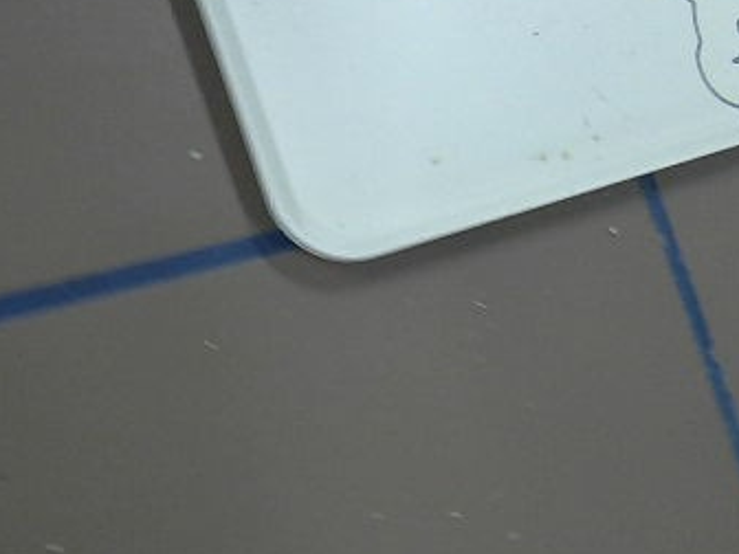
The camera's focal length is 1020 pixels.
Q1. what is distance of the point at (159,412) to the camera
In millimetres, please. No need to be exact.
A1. about 381 millimeters

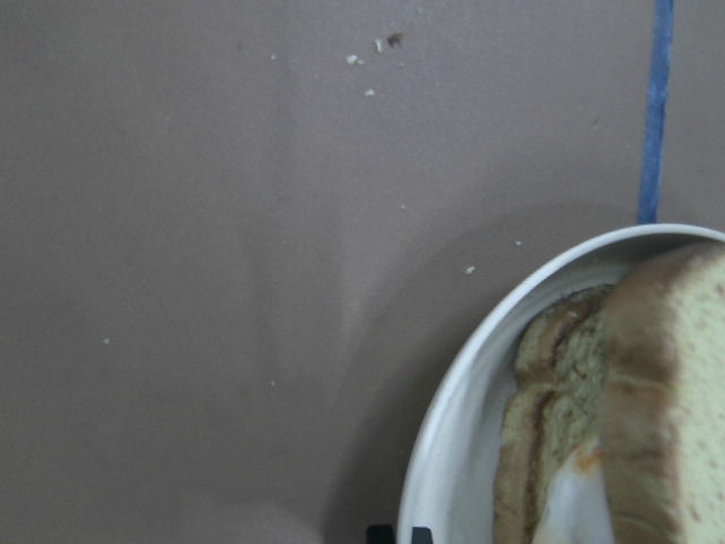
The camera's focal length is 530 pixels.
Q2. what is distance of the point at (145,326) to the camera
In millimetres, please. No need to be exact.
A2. about 146 millimeters

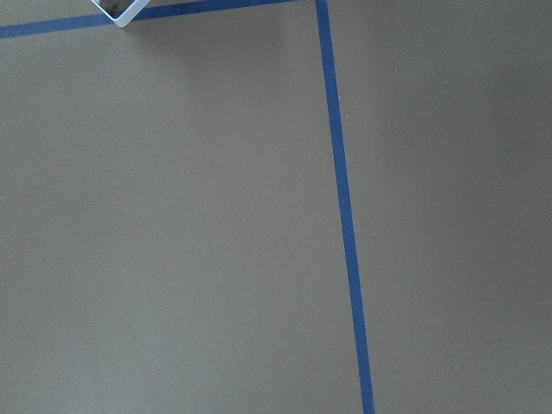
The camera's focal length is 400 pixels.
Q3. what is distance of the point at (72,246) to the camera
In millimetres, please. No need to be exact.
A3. about 346 millimeters

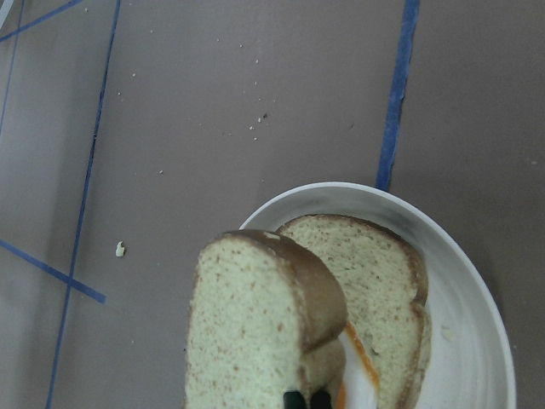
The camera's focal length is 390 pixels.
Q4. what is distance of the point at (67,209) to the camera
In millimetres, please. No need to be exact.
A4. about 530 millimeters

